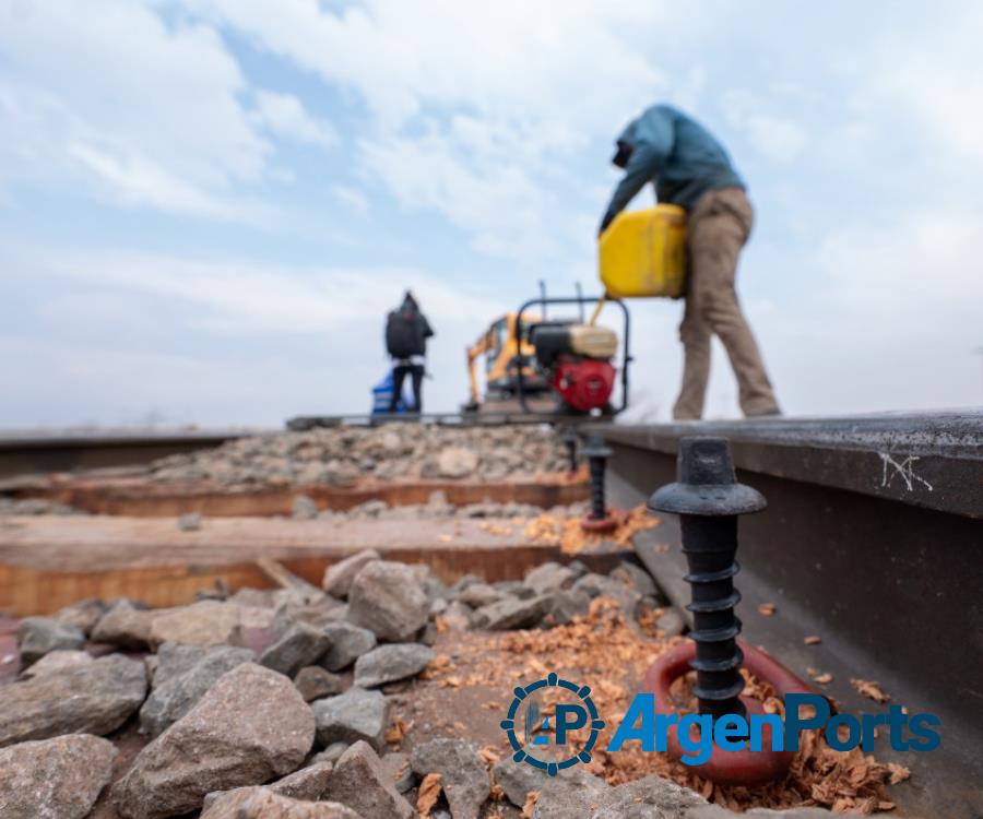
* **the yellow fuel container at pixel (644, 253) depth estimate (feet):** 10
